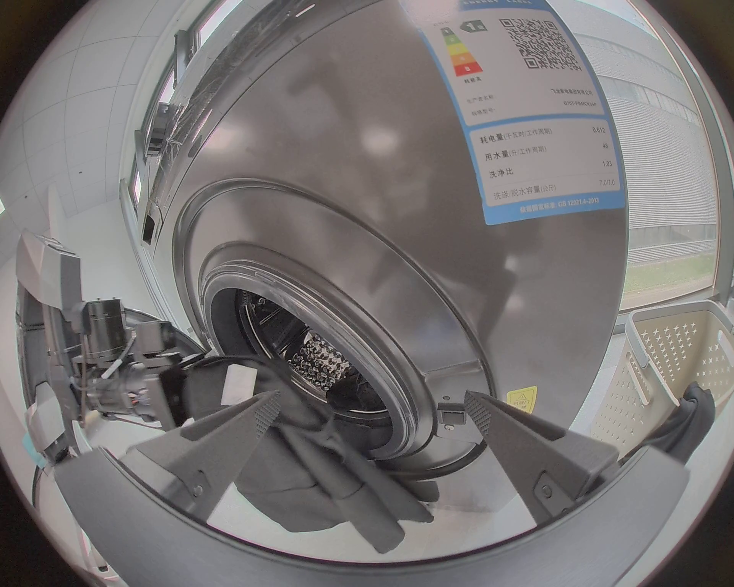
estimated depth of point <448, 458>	17.0 cm
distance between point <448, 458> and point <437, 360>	15.5 cm
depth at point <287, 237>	11.7 cm
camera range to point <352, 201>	8.5 cm
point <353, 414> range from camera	32.8 cm
